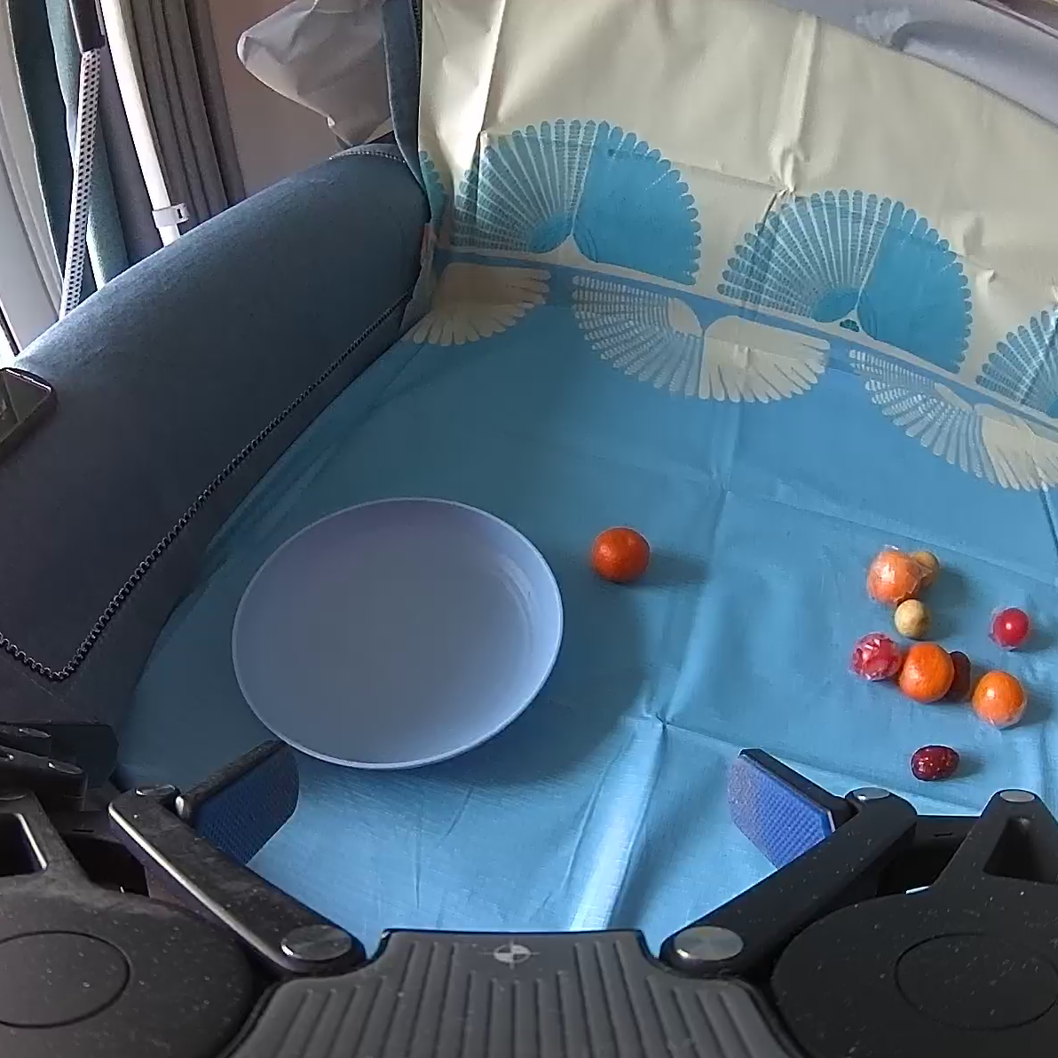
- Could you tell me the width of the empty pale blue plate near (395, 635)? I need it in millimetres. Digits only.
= 198
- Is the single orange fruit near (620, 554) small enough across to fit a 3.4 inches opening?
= yes
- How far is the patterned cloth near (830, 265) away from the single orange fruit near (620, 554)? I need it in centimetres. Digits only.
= 40.9
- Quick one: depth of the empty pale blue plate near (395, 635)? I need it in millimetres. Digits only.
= 399
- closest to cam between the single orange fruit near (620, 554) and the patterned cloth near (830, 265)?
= single orange fruit
